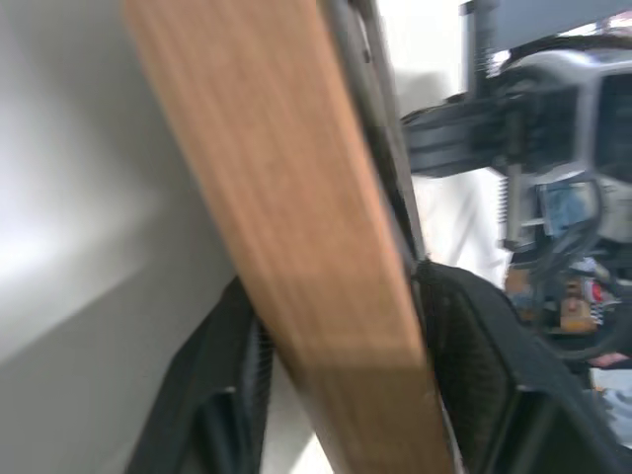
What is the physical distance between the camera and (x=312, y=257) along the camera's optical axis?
2.41 inches

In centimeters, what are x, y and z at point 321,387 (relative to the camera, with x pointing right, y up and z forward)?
(0.1, -2.7, 7.0)

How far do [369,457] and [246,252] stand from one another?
0.046 m

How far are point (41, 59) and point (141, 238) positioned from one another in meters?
0.038

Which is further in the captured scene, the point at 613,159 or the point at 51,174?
the point at 613,159

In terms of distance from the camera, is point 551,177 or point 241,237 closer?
point 241,237

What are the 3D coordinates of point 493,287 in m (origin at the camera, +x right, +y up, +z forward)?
(0.035, -0.010, 0.076)

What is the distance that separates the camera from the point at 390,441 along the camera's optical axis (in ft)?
0.233

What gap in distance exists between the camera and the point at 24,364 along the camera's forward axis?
0.067 meters

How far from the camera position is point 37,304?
0.069 m

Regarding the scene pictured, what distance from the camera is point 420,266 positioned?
0.285 ft

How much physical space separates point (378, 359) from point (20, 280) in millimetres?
64

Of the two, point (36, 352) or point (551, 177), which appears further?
point (551, 177)

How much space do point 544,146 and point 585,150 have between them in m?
0.015

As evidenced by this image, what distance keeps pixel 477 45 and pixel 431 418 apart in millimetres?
177

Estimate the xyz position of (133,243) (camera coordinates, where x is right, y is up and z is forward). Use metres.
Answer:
(-0.039, -0.001, 0.082)

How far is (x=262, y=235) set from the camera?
0.062 m

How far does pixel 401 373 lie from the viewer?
66mm

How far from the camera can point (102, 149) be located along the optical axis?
0.259 feet

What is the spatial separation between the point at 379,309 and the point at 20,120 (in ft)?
0.234

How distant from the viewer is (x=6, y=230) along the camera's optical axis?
2.62 inches
